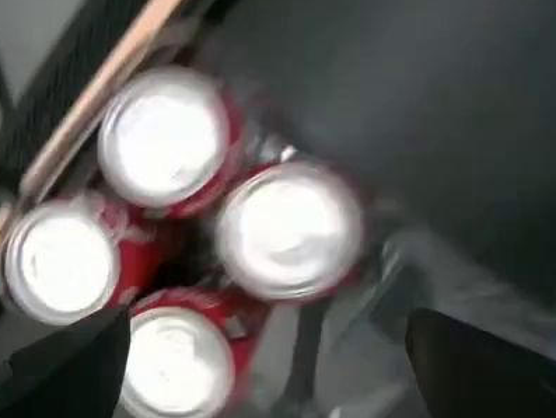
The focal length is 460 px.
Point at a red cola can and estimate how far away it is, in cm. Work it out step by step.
Pixel: (289, 227)
Opposite edges: (214, 230), (363, 230)
Span in pixels = 363 - 214 = 149 px
True span ~ 5.8 cm
Distance from the camera = focal length * true span / span in pixels = 460 * 5.8 / 149 = 17.9 cm
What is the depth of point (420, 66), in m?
0.284
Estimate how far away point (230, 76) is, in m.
0.299
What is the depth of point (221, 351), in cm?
16.4
